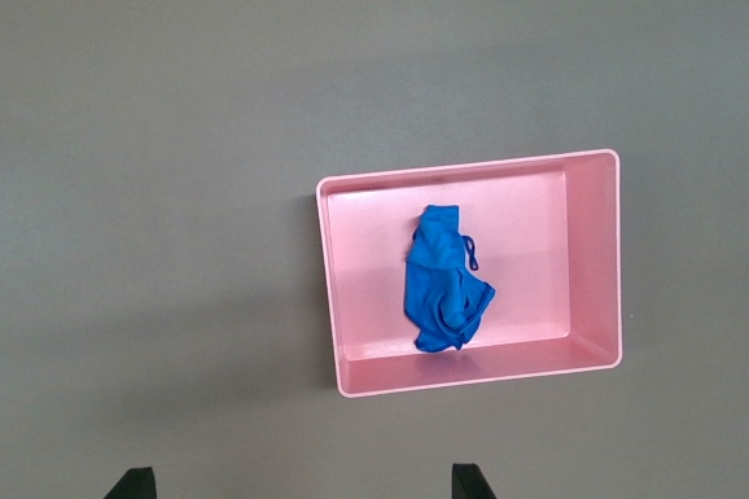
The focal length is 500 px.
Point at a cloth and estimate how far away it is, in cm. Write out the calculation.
Pixel: (447, 300)
Endpoints: (449, 206), (449, 346)
Size in pixels = 346 − 206 = 140 px
Actual size ≈ 17.4 cm
Distance from the camera = focal length × actual size / size in pixels = 500 × 17.4 / 140 = 62.1 cm
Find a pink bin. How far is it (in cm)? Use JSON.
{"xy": [539, 215], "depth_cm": 63.0}
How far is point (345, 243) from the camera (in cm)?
63.0
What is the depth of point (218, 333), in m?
0.64
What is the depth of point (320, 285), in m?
0.64
